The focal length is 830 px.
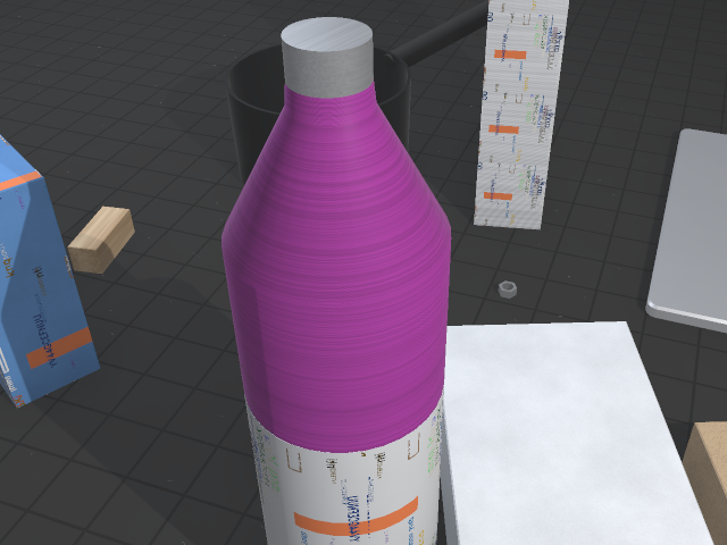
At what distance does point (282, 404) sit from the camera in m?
0.327

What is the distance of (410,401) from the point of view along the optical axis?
33.0 cm

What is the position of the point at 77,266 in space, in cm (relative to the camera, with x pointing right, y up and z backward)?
(-23.2, 0.5, -69.1)

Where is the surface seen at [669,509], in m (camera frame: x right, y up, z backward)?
(0.157, -0.121, -0.419)

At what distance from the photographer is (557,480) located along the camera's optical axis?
17.17 inches

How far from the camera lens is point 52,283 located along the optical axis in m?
0.544

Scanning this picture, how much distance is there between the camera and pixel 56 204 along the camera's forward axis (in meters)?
0.777

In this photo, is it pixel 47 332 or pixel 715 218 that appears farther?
pixel 715 218

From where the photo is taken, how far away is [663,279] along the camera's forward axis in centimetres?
64.8

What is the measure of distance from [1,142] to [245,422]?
0.237 metres

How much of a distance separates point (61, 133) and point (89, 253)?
26.3cm

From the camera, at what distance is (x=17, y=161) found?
0.521 meters

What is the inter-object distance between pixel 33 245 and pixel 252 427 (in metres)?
0.239

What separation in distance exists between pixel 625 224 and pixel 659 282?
0.100 meters

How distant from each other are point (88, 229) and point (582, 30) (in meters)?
0.715

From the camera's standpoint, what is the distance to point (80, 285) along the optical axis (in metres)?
0.680

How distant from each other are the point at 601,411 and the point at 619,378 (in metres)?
0.031

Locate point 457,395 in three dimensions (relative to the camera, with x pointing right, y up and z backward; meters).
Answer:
(0.055, -0.072, -0.488)

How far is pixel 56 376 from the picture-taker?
58.1 centimetres
